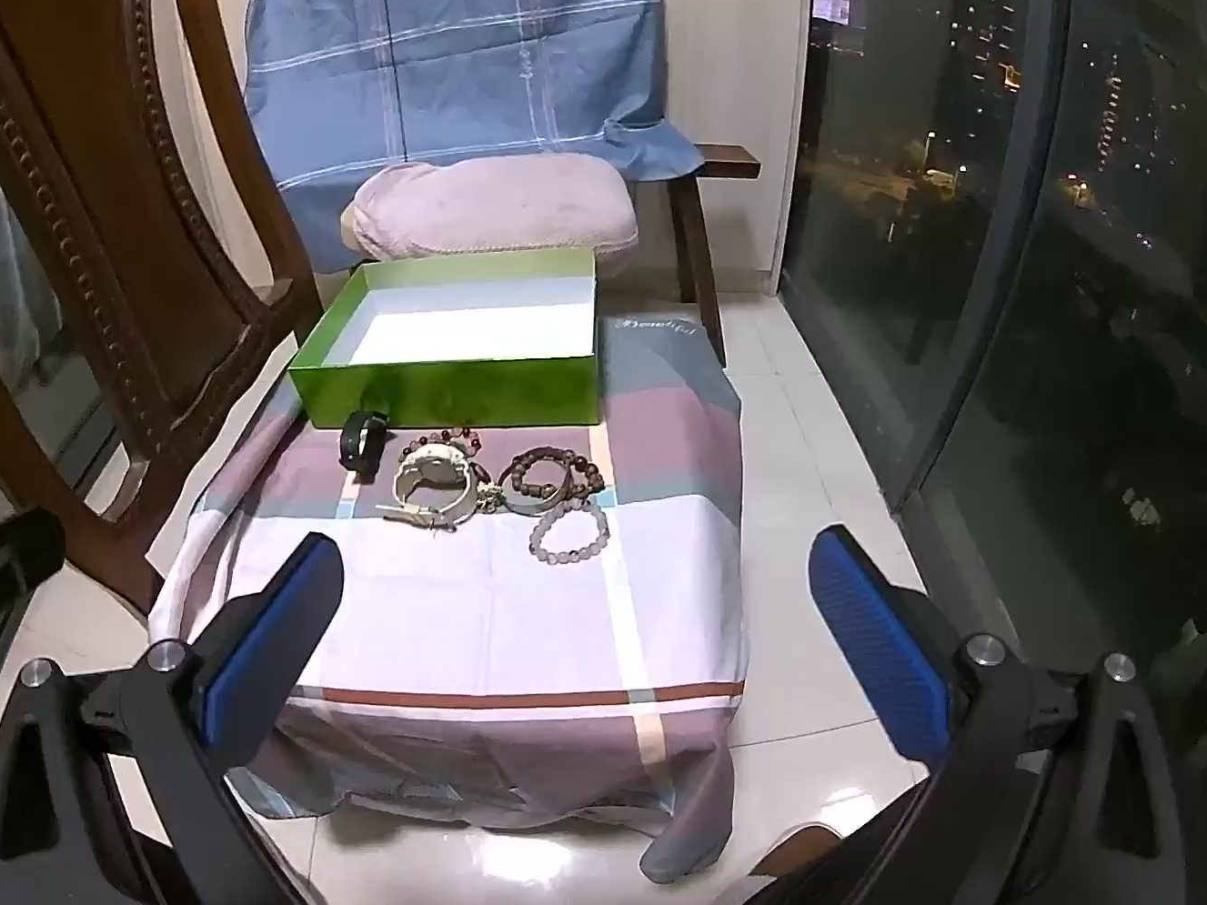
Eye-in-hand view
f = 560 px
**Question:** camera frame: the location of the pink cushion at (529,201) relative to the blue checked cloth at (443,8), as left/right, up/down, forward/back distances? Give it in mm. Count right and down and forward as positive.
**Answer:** +229, +563, -280

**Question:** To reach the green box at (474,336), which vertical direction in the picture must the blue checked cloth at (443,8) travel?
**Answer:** down

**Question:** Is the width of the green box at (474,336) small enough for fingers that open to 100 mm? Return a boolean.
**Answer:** False

